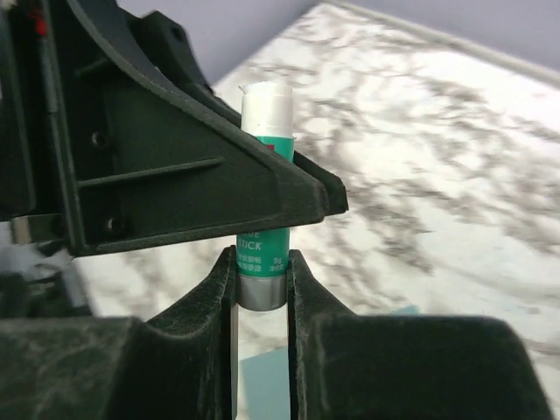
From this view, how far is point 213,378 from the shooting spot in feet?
0.201

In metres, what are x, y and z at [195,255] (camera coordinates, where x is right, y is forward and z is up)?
(-0.133, 0.523, -0.066)

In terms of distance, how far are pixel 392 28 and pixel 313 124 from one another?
0.851 feet

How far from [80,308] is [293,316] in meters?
0.531

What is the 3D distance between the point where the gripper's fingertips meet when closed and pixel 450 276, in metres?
0.324

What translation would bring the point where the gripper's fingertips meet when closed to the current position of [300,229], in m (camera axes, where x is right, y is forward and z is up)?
(0.031, 0.340, -0.005)

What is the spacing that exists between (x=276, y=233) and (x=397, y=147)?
43.6 centimetres

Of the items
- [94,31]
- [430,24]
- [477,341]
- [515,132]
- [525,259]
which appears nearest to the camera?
[477,341]

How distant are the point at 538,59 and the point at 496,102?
0.314 feet

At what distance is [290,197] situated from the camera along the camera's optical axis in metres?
0.104

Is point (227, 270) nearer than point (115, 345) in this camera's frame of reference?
No

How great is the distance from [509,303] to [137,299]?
1.605ft

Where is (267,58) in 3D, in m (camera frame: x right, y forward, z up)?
(-0.032, 0.713, 0.322)

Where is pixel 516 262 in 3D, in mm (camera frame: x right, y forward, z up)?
(264, 383, -56)

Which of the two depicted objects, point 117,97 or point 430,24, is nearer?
point 117,97

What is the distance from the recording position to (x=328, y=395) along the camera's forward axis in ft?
0.100

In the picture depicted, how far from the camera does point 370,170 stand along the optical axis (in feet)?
1.647

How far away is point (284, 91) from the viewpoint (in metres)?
0.114

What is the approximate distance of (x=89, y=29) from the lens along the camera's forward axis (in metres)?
0.111

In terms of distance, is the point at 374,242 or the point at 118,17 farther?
the point at 374,242

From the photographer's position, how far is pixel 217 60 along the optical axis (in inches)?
28.80

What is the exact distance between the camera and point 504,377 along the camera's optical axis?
30 mm

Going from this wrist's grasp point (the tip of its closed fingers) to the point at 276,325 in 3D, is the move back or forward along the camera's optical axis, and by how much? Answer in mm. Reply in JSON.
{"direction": "forward", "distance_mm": 283}

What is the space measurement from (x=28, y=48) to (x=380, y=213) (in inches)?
16.27

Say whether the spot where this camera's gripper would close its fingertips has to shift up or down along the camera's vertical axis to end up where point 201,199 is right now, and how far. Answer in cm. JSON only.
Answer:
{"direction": "up", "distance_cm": 2.4}

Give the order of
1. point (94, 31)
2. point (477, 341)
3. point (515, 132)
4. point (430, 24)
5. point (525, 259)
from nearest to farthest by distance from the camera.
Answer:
1. point (477, 341)
2. point (94, 31)
3. point (525, 259)
4. point (515, 132)
5. point (430, 24)

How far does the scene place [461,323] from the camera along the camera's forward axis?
0.033 m
